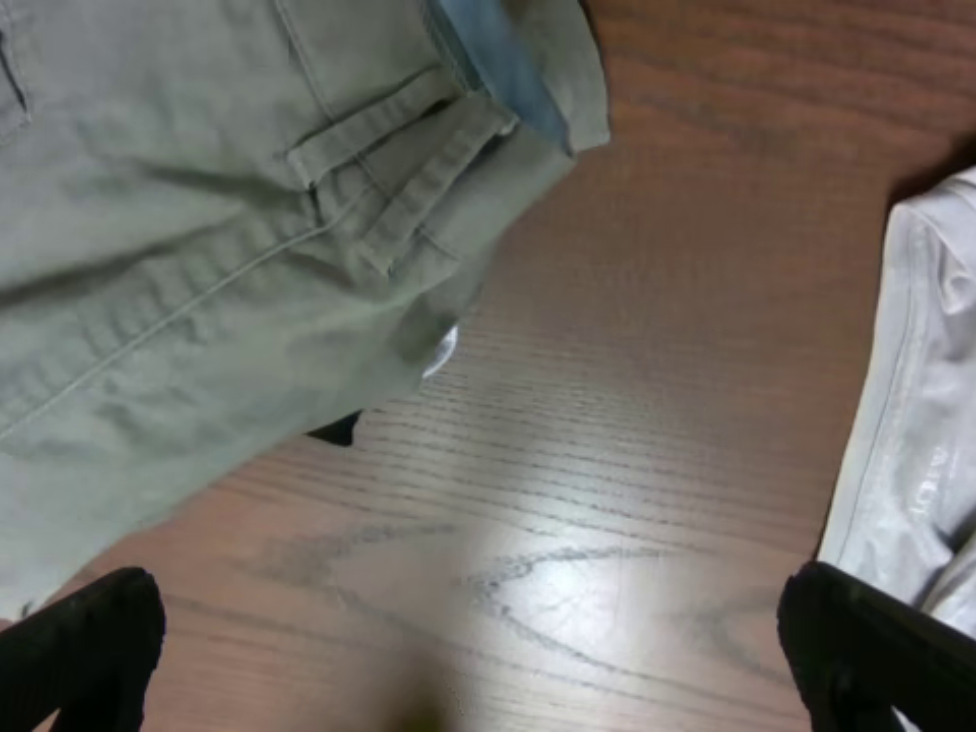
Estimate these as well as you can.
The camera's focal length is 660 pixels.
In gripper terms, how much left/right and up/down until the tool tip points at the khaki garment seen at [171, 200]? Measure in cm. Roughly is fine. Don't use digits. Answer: left: eight centimetres, up: four centimetres
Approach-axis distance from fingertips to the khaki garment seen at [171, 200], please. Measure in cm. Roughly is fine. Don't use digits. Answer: ten centimetres
